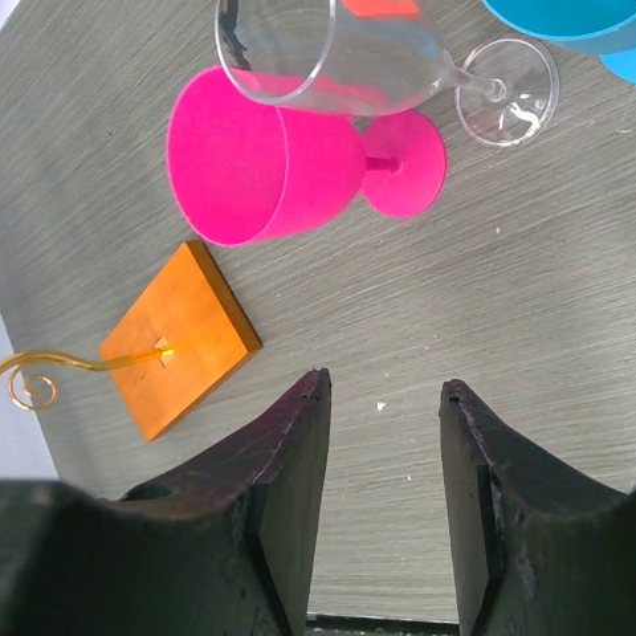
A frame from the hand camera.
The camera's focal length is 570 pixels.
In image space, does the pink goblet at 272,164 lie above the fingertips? yes
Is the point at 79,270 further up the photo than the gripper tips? yes
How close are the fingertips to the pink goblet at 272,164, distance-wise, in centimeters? 21 centimeters
